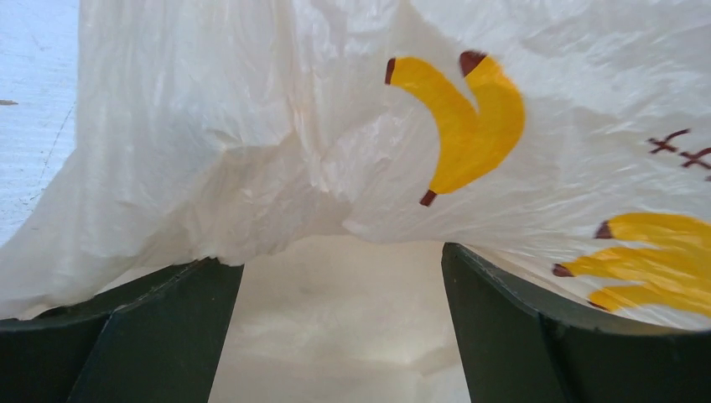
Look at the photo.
Q1. Tell me the distance from the viewpoint to the spot at <465, 280>.
A1. 12 cm

Q2. What is the Euclidean distance between the spot at <465, 280> and the spot at <124, 385>?
A2. 9 cm

Q3. Going by depth from the camera, is the spot at <138, 280> the nearer one relative to the spot at <358, 282>?
A3. yes

